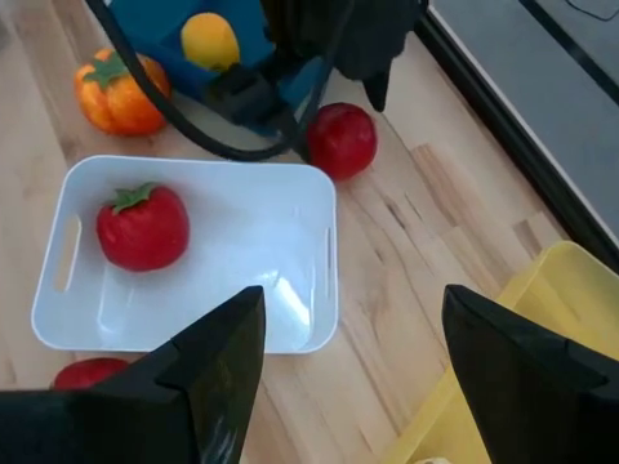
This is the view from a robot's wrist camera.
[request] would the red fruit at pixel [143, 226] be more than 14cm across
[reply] No.
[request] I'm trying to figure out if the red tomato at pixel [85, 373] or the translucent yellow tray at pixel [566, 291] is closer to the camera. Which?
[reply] The red tomato.
